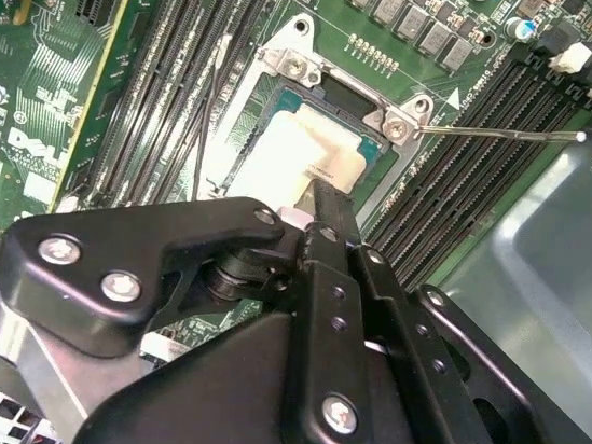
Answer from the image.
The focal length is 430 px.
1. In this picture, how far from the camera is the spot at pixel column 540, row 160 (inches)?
7.2 in
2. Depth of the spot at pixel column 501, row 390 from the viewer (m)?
0.099 m
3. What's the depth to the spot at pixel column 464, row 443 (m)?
0.067 m
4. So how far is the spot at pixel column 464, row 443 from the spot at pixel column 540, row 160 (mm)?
153 mm
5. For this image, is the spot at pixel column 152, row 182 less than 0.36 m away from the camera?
yes
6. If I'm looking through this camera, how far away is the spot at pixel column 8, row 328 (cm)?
6.8 cm
